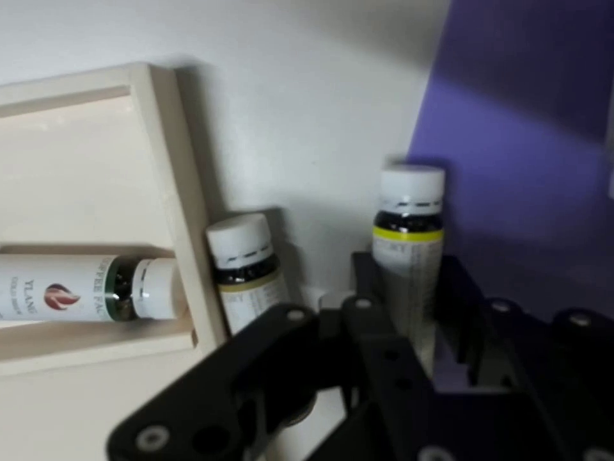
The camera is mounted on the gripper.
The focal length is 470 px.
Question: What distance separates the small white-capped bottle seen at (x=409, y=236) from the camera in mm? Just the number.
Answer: 150

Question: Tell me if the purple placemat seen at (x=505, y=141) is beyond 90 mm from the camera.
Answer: Yep.

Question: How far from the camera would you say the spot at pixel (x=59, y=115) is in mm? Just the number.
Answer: 170

